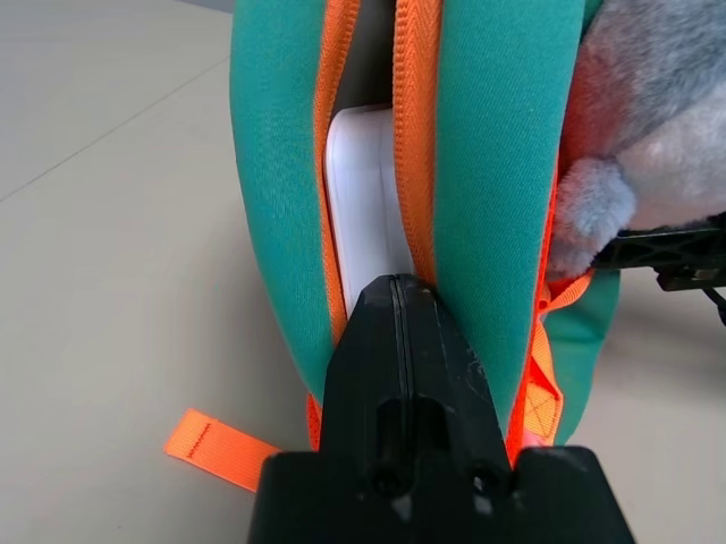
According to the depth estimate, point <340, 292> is eleven centimetres from the camera.
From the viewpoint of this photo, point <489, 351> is ten centimetres away.
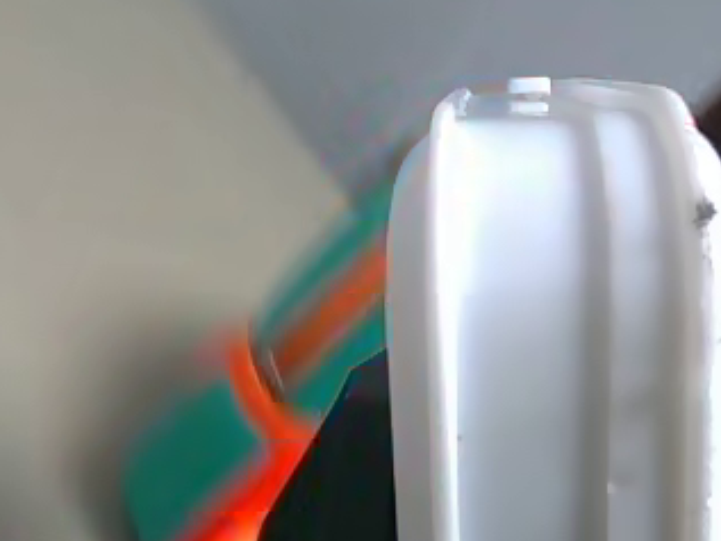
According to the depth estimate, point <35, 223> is fifty-one centimetres from the camera.
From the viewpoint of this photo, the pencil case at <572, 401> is seven centimetres away.
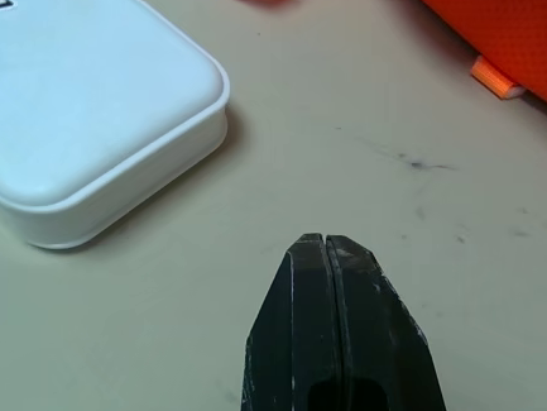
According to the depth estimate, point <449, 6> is twenty-three centimetres from the camera.
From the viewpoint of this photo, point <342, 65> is twenty-two centimetres away.
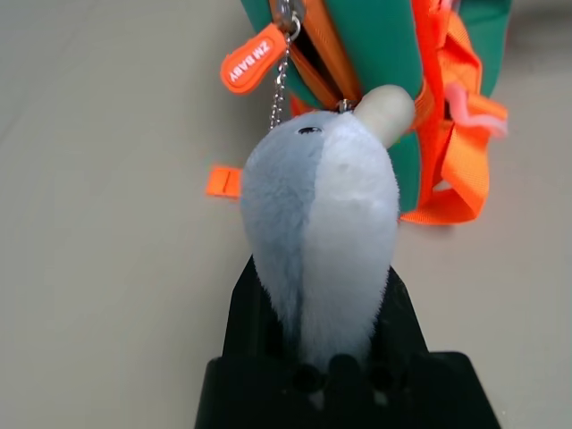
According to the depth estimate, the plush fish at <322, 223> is seven centimetres from the camera.
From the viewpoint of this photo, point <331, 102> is fifteen centimetres away.
